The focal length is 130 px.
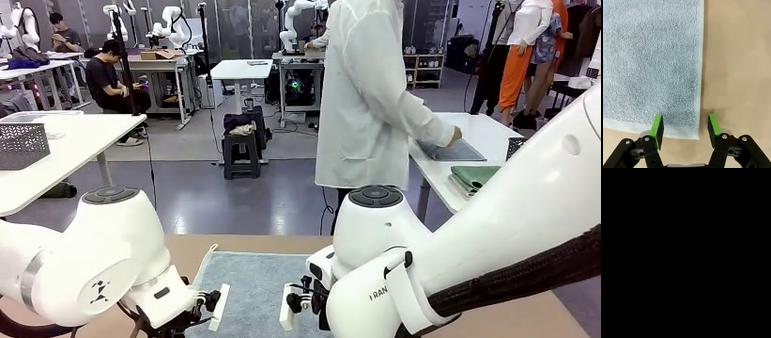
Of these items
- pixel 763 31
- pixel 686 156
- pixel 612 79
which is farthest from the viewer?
pixel 686 156

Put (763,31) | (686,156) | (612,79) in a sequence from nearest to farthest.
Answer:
(763,31) < (612,79) < (686,156)

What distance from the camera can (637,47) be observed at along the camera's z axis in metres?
0.14

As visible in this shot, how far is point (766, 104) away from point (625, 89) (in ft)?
0.61

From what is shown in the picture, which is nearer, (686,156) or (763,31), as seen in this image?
(763,31)

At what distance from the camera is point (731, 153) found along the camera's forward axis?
0.09 m

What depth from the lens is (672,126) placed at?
162 mm

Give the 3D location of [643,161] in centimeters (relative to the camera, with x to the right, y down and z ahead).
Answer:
(-8.0, 14.3, 19.4)

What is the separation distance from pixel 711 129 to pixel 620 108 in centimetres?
12.6

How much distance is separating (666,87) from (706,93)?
0.157ft

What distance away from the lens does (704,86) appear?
14.3 centimetres

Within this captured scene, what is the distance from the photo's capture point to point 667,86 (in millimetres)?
147

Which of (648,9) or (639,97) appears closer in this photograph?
(648,9)

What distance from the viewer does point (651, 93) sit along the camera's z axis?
0.15m

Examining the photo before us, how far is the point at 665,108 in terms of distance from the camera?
0.15m

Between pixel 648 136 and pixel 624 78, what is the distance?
8.4 cm

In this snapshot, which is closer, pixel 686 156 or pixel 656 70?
pixel 656 70

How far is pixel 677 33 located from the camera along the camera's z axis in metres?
0.13

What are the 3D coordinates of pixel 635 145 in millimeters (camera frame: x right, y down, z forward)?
(-43, 51, 93)

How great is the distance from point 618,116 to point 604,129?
5.5cm

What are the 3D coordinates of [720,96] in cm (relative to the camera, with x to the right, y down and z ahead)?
(4.0, 1.4, 14.5)

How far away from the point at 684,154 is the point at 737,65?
0.490 ft

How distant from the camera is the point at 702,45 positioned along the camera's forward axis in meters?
0.13
